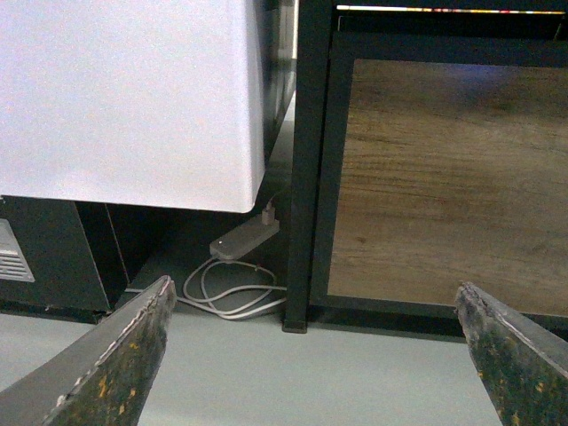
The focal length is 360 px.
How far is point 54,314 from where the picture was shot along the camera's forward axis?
78.5 centimetres

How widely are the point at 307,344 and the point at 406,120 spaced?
494 millimetres

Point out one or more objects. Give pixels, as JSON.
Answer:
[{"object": "grey floor", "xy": [293, 373]}, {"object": "white cabinet", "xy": [125, 98]}]

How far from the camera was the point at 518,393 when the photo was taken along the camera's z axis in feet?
0.252

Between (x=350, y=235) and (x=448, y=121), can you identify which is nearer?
(x=448, y=121)

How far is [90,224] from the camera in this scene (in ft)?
2.170

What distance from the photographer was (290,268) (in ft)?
2.154

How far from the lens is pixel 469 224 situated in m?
0.546

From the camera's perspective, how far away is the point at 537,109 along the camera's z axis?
1.464ft

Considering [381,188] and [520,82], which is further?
[381,188]

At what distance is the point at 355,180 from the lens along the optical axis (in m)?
0.532

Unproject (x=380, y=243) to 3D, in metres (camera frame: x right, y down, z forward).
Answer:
(0.161, 0.045, 0.587)

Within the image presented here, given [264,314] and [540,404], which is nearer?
[540,404]

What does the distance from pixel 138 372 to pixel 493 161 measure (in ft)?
1.750

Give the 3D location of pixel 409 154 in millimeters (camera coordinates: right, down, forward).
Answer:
(179, -88, 500)

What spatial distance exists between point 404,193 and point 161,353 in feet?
1.623

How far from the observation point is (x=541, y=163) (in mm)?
481

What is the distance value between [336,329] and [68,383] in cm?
76.1
